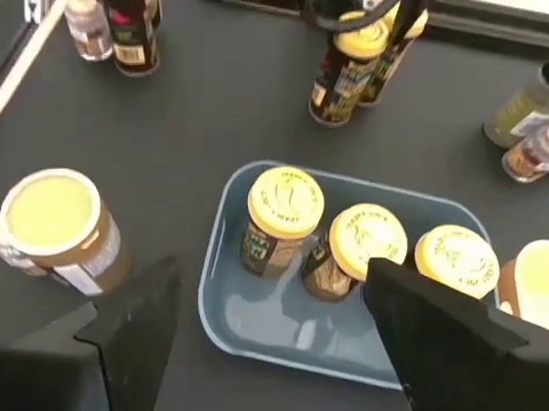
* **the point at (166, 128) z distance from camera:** 39 cm
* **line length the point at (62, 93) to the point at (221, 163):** 19 cm
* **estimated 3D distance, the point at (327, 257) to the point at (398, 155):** 20 cm
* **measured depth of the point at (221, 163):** 38 cm
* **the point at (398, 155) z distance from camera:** 42 cm
